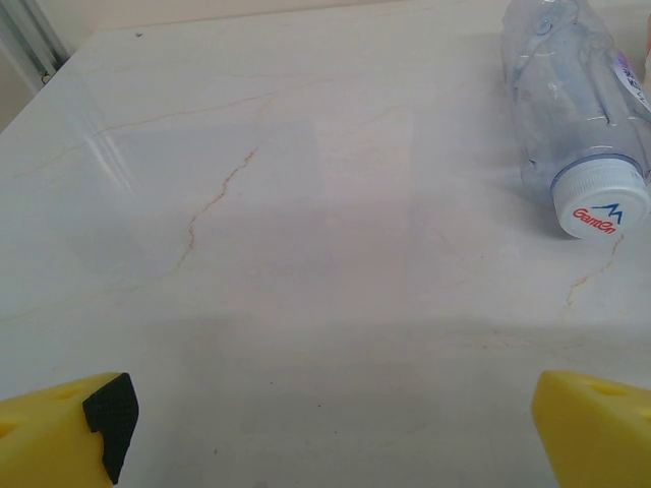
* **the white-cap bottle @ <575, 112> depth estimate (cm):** 17.0
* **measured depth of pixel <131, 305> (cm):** 18.8
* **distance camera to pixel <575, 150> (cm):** 16.6
